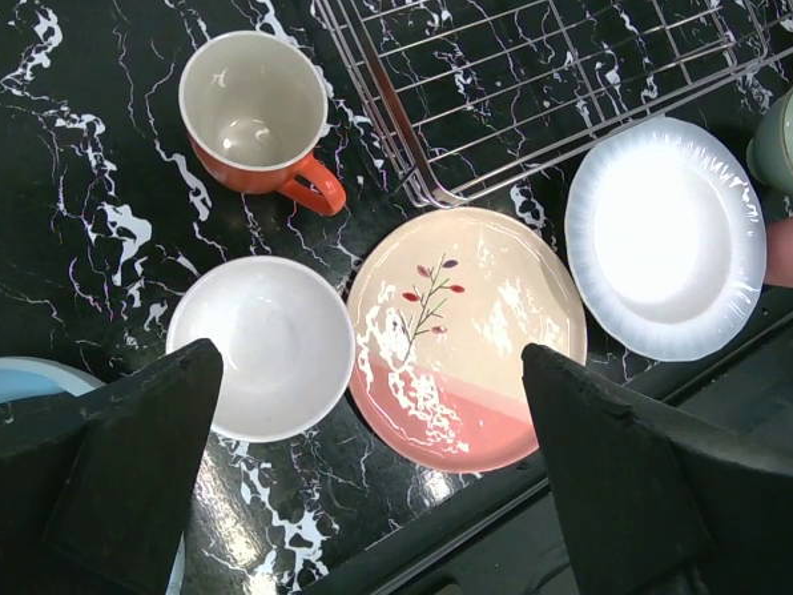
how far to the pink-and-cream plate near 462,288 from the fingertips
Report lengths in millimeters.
280 mm.

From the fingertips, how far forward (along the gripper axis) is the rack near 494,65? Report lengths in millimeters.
354 mm.

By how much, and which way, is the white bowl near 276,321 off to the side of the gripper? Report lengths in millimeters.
73 mm to the left.

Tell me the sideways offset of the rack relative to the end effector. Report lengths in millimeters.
100 mm to the right.

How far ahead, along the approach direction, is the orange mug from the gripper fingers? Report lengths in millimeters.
237 mm.

